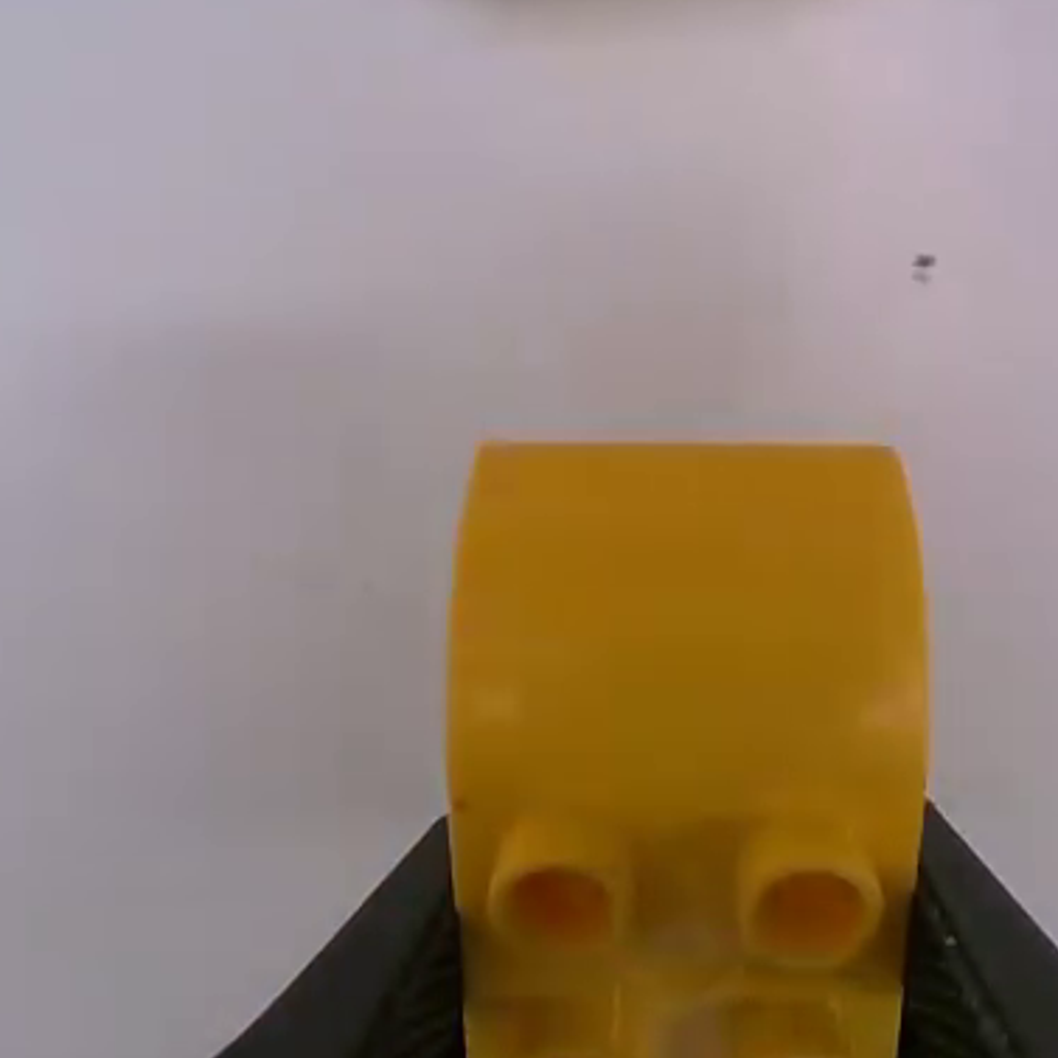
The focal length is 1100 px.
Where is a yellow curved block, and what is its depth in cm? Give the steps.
Location: (688, 646)
Endpoints: (450, 788), (924, 788)
Size in the image = 924 - 450 = 474 px
True size ≈ 3.2 cm
Depth = focal length · true size / size in the image = 1100 · 3.2 / 474 = 7.4 cm
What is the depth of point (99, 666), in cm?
13.9
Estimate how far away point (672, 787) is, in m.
0.07
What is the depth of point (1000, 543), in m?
0.14
